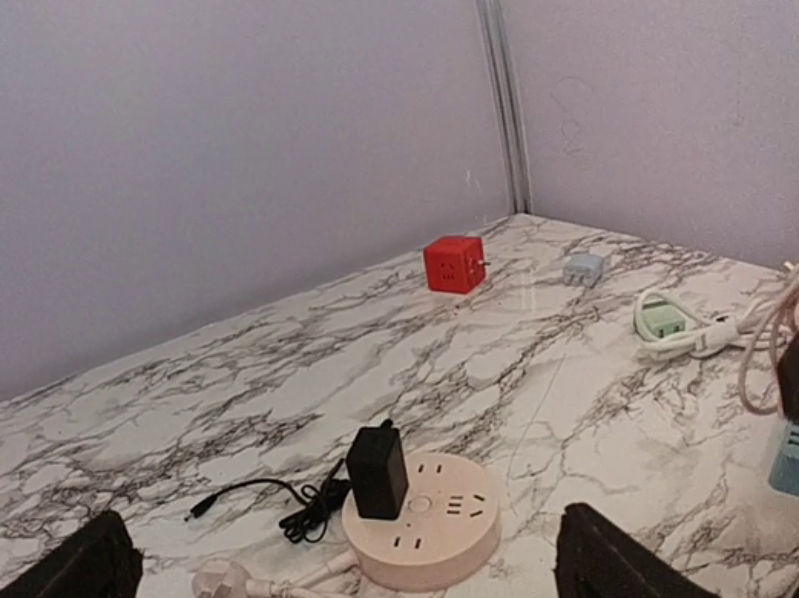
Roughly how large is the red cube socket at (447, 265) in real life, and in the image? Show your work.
Physical span ~ 7.7 cm
Opposite edges: (425, 265), (483, 265)
Span in the image = 483 - 425 = 58 px
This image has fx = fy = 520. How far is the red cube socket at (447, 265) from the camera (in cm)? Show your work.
Distance = focal length * physical span / span in the image = 520 * 7.7 / 58 = 69.0 cm
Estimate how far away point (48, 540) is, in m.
0.351
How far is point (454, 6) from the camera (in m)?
0.830
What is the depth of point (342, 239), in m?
0.828
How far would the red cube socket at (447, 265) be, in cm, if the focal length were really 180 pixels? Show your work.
Distance = focal length * physical span / span in the image = 180 * 7.7 / 58 = 23.9 cm
